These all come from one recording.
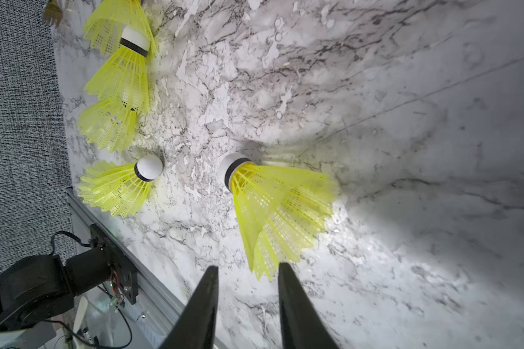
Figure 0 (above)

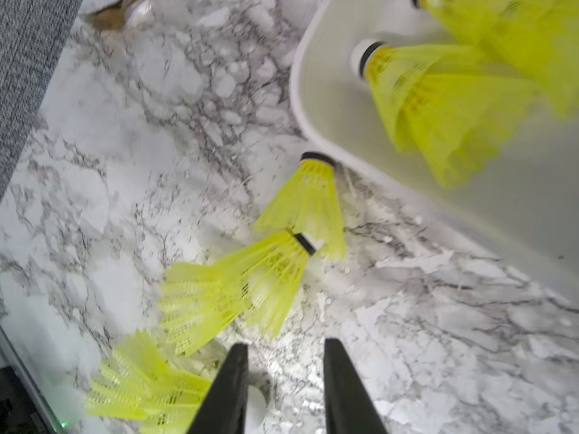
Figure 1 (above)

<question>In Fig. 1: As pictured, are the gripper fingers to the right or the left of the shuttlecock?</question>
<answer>left</answer>
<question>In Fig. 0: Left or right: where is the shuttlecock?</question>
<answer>left</answer>
